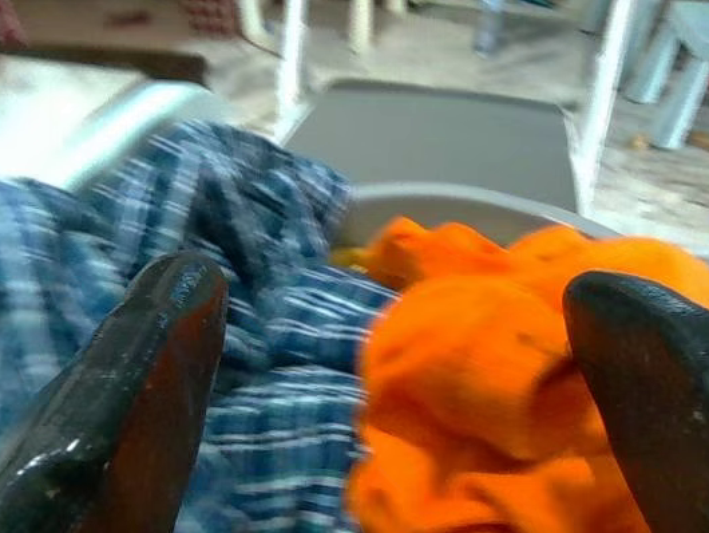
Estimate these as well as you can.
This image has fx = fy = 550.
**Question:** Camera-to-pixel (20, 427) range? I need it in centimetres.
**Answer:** 6.0 cm.

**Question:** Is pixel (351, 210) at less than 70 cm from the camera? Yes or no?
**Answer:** Yes.

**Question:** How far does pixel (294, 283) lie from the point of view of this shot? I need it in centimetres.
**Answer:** 25.9 cm.

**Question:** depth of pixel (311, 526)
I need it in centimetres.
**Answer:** 16.4 cm.

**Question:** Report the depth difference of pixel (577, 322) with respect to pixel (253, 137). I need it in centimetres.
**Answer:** -22.5 cm.

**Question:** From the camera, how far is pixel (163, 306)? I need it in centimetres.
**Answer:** 7.7 cm.

